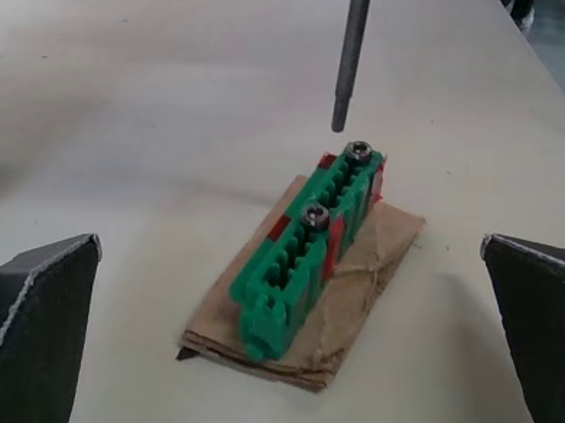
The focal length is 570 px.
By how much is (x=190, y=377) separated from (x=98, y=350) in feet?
0.055

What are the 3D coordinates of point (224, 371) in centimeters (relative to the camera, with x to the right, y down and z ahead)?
(-1.0, 2.7, 9.6)

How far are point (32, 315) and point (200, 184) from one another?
63mm

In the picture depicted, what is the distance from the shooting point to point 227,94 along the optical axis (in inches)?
6.15

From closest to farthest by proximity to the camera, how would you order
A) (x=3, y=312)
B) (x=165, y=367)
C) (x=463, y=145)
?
1. (x=3, y=312)
2. (x=165, y=367)
3. (x=463, y=145)

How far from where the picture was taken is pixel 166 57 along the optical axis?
0.556ft

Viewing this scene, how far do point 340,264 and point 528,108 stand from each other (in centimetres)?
8.5

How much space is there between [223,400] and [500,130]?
0.104 metres

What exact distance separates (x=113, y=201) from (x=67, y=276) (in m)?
0.041

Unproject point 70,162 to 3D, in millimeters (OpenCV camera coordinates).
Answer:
(-50, -12, 131)

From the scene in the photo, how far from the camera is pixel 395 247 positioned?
0.383 ft

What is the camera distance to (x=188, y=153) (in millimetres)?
136

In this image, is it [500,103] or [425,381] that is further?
[500,103]

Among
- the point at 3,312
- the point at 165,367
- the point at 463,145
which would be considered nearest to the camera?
the point at 3,312

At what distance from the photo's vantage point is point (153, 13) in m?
0.192

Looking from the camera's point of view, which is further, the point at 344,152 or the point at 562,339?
the point at 344,152

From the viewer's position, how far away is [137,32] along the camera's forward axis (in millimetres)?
181

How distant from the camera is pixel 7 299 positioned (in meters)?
0.070

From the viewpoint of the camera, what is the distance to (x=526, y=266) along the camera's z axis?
0.288 feet

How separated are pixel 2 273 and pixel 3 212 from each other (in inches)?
1.91

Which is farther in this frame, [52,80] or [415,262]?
[52,80]

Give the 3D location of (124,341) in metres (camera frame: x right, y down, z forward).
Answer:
(-0.028, 0.023, 0.099)

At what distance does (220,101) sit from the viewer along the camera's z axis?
153mm
